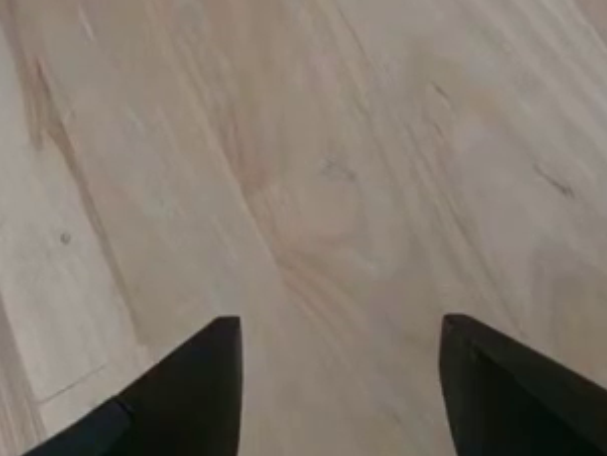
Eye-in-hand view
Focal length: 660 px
- Camera-to-point x=109, y=67 range?
- 19.9 cm.
- What's the range from the camera to point x=226, y=85?
- 18.1 cm.
- I'd like the distance from the camera to point x=535, y=49.
- 15.0 cm.
